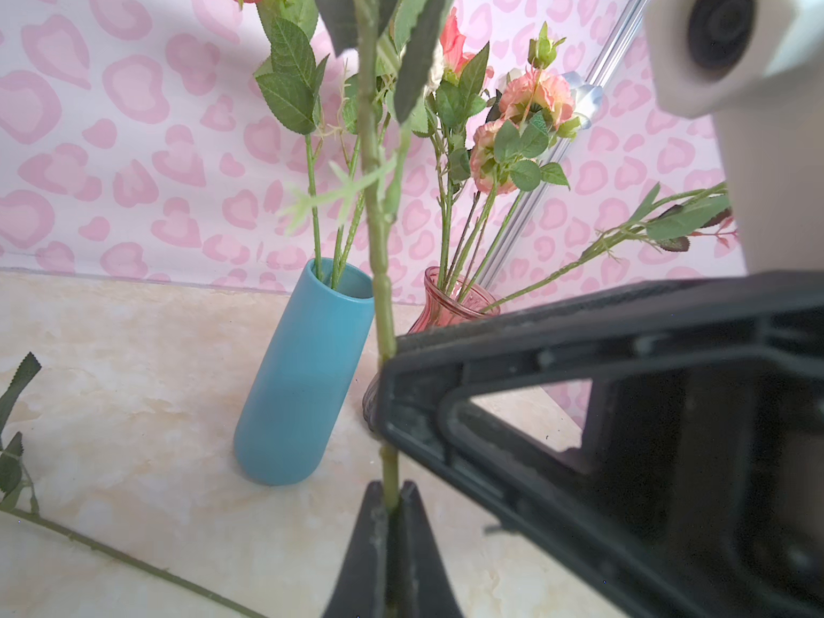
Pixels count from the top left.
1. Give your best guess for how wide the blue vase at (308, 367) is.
Looks like 83mm.
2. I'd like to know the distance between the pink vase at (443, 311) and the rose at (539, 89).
roughly 246mm
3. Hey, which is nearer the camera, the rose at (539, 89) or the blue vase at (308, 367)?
The blue vase, by the look of it.
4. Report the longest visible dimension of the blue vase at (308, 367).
It's about 220mm long.
